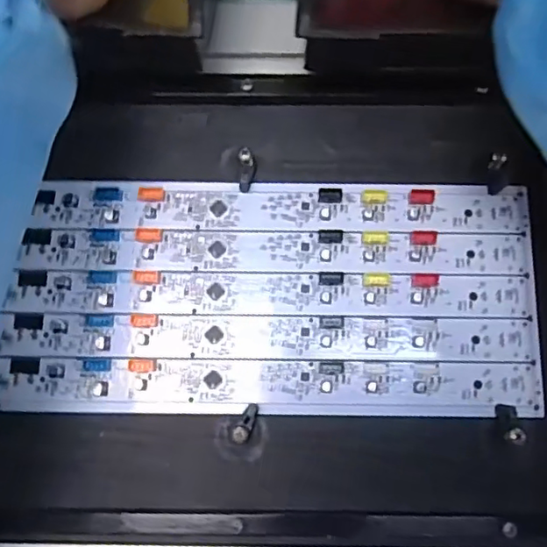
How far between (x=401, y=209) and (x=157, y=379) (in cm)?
15.4

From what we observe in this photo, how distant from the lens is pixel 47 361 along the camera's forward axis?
0.934 ft

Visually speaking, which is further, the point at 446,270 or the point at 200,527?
the point at 446,270

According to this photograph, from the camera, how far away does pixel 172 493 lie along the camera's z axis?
0.273 m

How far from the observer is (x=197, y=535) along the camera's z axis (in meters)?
0.263

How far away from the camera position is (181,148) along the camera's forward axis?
1.013 feet

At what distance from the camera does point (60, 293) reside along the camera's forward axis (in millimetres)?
292

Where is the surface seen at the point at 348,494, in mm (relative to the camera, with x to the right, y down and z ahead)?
(36, 107, 272)

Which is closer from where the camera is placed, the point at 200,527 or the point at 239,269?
the point at 200,527

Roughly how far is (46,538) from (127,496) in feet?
0.130

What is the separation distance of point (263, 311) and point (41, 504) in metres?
0.139

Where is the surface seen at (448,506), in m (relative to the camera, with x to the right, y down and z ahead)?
(0.084, 0.111, 0.270)

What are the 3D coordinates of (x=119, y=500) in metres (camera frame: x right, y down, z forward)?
(-0.074, 0.109, 0.271)

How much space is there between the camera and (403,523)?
0.268m

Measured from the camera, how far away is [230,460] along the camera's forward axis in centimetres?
27.7

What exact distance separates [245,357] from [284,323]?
0.026 metres

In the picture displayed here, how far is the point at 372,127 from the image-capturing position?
0.313m

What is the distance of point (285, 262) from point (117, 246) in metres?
0.088

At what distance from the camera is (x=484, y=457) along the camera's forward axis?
276 mm

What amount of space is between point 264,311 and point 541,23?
0.571 ft
